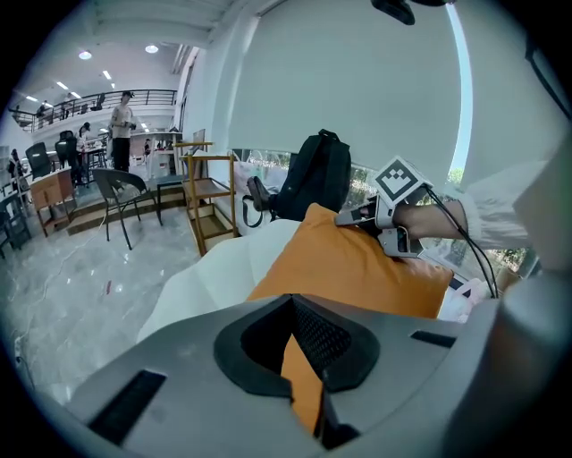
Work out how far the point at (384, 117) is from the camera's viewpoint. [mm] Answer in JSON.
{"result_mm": 417}
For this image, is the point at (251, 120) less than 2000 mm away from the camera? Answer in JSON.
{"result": true}
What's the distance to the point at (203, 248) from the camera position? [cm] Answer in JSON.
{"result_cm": 78.4}
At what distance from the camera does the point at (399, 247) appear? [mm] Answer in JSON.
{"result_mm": 189}
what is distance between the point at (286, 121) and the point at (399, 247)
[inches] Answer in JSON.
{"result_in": 36.1}
